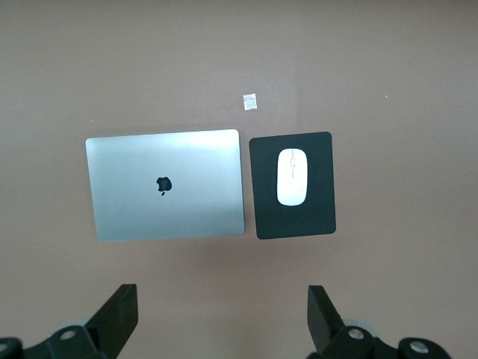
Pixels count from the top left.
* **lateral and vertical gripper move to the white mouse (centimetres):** 11.2 to the right and 7.3 up
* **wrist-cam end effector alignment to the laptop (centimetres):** 14.9 to the left and 2.1 up
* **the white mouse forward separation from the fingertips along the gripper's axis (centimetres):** 41.7
